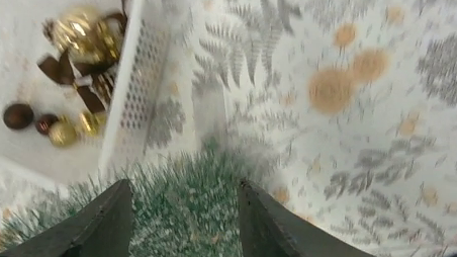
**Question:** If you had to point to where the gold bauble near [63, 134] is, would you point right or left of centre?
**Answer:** left

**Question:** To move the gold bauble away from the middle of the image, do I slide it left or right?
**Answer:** left

